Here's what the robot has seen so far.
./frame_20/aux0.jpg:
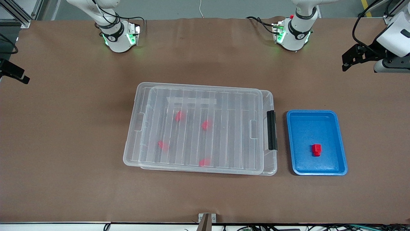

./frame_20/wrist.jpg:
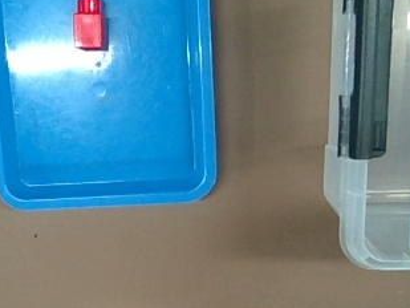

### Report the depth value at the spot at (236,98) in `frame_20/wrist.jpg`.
~62 cm

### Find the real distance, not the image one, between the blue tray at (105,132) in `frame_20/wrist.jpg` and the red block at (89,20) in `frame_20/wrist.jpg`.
~13 cm

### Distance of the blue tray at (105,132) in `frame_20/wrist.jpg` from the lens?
~61 cm

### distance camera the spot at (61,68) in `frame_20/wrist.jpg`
~60 cm

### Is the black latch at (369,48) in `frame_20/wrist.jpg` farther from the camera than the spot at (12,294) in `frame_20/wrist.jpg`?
No

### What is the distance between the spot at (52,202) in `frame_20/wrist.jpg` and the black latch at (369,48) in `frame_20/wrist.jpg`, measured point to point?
~38 cm

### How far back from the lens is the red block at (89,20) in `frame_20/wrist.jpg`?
~56 cm

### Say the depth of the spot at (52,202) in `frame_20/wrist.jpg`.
~59 cm

